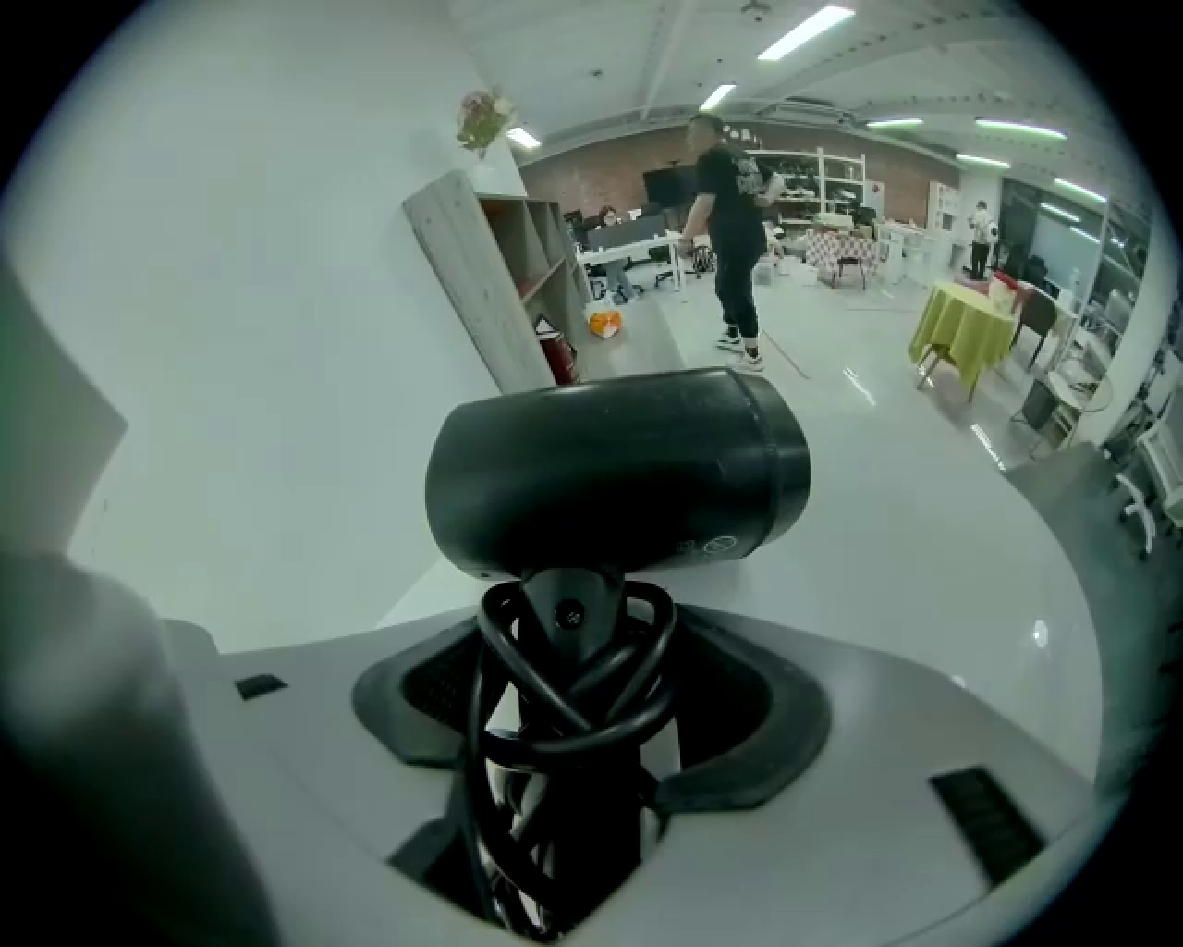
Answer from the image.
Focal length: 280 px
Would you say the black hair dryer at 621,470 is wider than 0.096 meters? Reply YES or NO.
NO.
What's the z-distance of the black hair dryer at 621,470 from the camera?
Approx. 0.074 meters.
